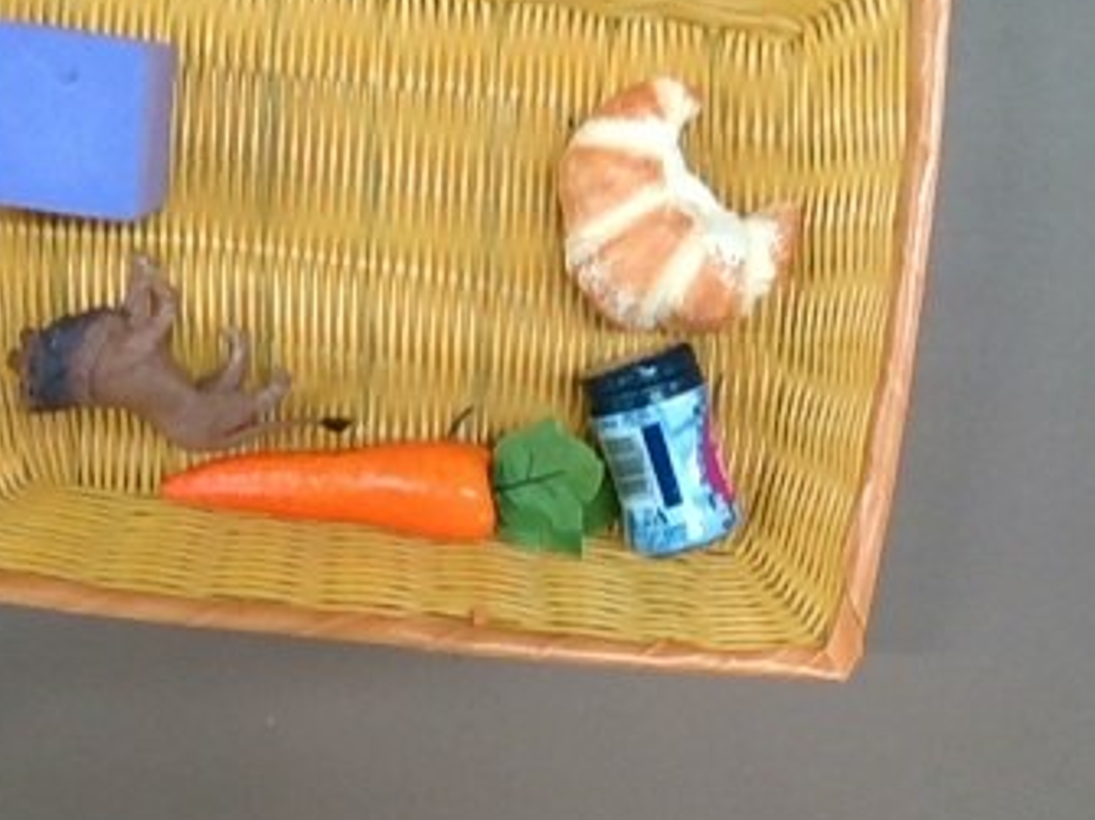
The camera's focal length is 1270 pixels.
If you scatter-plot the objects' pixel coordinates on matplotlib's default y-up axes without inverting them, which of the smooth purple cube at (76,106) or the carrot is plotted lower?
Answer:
the smooth purple cube
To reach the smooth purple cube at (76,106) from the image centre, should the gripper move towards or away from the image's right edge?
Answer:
away from
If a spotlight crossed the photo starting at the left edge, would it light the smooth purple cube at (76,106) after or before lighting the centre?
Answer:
before
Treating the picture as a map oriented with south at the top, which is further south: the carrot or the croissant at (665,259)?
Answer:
the croissant
